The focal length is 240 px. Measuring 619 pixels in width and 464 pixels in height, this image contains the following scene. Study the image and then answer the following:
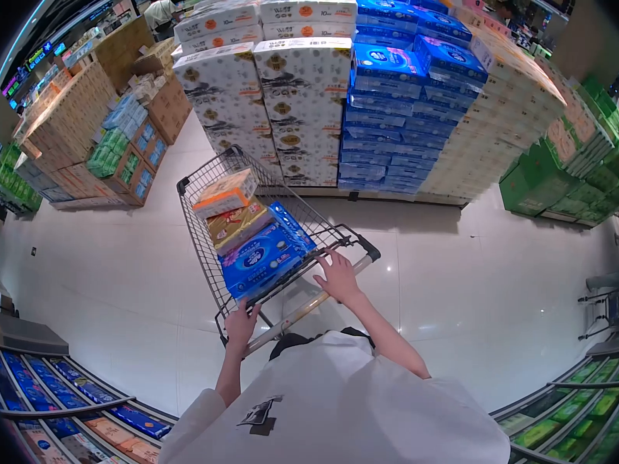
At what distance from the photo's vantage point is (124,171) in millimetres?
1491

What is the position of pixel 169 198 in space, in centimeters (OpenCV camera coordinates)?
(-129.0, -31.2, 190.8)

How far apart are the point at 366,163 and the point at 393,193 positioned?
356mm

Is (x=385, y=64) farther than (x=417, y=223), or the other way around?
(x=417, y=223)

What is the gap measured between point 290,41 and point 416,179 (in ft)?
3.530

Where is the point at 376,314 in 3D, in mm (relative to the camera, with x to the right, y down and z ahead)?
(150, 186, 497)

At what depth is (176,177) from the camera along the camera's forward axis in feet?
6.324

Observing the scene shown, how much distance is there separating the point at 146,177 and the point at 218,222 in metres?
1.471

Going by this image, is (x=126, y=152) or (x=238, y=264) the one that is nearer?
(x=238, y=264)

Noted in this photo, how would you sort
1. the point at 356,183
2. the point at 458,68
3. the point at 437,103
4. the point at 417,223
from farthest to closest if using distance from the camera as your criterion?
the point at 417,223, the point at 356,183, the point at 437,103, the point at 458,68

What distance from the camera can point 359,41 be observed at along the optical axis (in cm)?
74.6

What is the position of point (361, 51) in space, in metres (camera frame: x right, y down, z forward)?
(0.194, -0.704, 0.710)

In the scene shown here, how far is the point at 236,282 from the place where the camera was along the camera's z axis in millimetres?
750

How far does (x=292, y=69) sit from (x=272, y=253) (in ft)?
2.262

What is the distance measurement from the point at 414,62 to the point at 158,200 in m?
2.187

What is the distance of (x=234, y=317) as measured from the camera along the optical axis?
0.603 metres

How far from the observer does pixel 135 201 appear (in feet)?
5.712

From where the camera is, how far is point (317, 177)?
4.996 feet

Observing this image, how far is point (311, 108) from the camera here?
37.65 inches

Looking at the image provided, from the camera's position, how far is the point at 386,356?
435mm

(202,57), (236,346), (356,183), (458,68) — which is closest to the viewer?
(236,346)

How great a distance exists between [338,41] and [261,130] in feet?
1.976

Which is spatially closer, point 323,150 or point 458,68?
point 458,68
